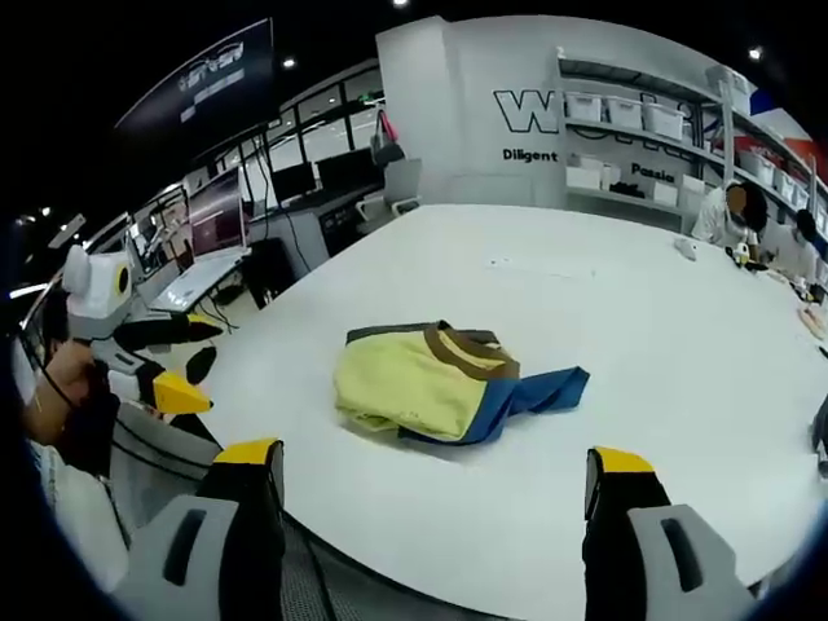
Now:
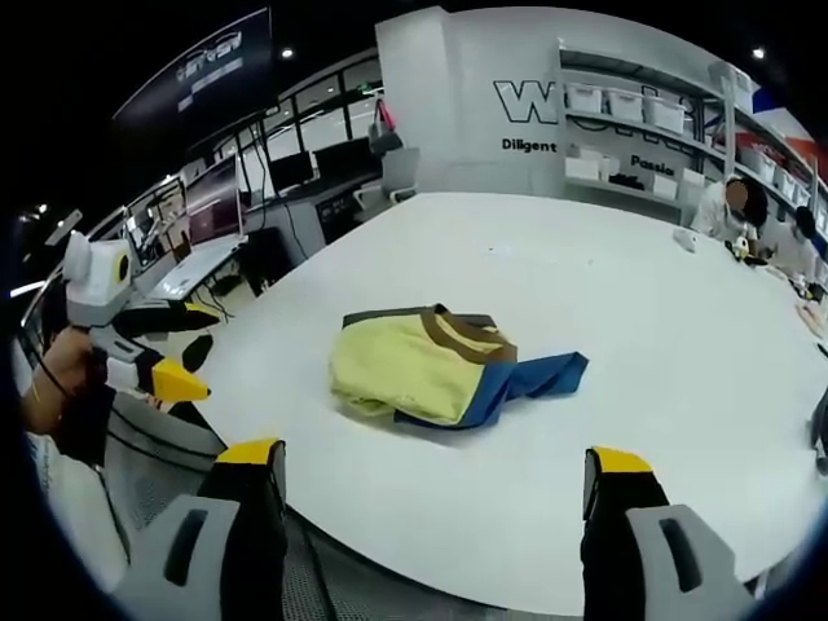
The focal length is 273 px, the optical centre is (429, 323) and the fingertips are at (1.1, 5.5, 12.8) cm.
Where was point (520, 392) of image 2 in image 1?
[523, 407]
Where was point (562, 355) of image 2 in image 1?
[563, 370]
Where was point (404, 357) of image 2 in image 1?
[408, 374]
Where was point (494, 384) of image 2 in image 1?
[497, 400]
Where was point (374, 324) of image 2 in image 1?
[378, 340]
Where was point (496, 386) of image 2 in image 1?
[498, 402]
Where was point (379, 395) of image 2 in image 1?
[383, 411]
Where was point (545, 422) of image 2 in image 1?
[547, 436]
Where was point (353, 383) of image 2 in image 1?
[357, 399]
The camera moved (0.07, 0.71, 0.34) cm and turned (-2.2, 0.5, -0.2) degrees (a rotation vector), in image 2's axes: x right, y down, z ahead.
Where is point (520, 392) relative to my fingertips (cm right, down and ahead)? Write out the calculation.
Match in image 1: (523, 407)
Lens distortion: small
Corrected for the turn = (523, 407) rotated by (2.2, -0.5, 0.2) degrees = (519, 396)
Shift in y = 396 − 392 = 4 px, too small to triangulate
Depth by eye ≈ 27.6 cm
Right of the camera ≈ 9.8 cm
Down from the camera ≈ 7.4 cm
From the fingertips = (right, down, depth) − fingertips = (9.8, 7.4, 27.6) − (1.1, 5.5, 12.8) = (8.7, 1.9, 14.8) cm
If I closed now, would that point be between the fingertips? no
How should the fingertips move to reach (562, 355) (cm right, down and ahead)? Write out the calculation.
Match in image 1: (563, 370)
Lens distortion: small
Corrected for the turn = (563, 370) rotated by (2.2, -0.5, 0.2) degrees = (559, 360)
Shift in y = 360 − 355 = 5 px, too small to triangulate
Depth by eye ≈ 30.5 cm
Right of the camera ≈ 16.1 cm
Down from the camera ≈ 3.8 cm
From the fingertips = (right, down, depth) − fingertips = (16.1, 3.8, 30.5) − (1.1, 5.5, 12.8) = (15.0, -1.7, 17.7) cm
If I closed now, would that point be between the fingertips? no
